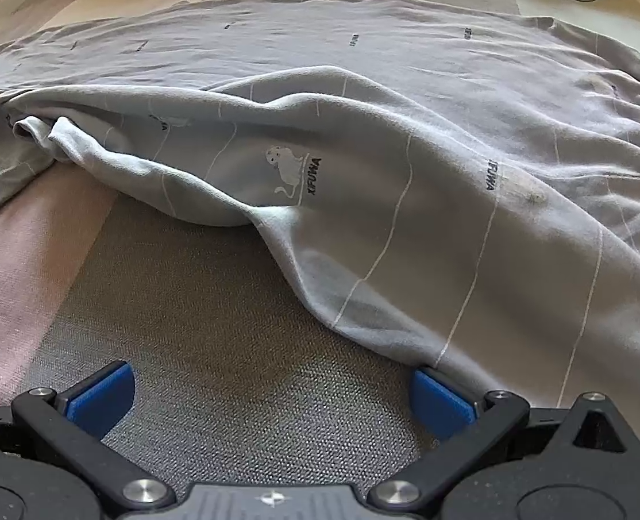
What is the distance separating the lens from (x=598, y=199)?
0.576 ft

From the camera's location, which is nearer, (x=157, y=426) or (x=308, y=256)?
(x=157, y=426)

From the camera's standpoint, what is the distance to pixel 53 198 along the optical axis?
0.229 m

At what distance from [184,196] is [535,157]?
0.177 m

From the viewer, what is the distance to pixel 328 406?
14.9 centimetres

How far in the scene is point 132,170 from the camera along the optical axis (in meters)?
0.188

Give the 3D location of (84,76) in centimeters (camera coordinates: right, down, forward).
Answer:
(-20.7, -16.8, 31.7)

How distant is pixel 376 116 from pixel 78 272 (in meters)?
0.163

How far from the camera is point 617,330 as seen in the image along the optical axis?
133mm

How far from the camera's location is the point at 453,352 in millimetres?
153

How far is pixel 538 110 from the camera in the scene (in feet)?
0.711

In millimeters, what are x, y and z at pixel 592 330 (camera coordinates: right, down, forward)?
(104, 26, 137)

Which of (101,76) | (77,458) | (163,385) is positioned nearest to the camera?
(77,458)

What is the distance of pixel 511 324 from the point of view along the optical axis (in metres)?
0.152

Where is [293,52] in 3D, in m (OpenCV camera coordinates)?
(-0.016, -0.146, 0.277)

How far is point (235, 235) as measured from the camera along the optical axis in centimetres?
19.5

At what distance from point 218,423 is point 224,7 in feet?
1.207

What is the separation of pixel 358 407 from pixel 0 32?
31.06 inches

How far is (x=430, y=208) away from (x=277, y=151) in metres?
0.076

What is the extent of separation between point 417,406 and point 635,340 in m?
0.090

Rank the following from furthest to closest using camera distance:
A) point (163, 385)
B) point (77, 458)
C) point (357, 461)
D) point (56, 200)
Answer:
point (56, 200) > point (163, 385) > point (357, 461) > point (77, 458)

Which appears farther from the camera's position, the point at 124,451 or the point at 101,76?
the point at 101,76

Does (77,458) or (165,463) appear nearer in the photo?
(77,458)
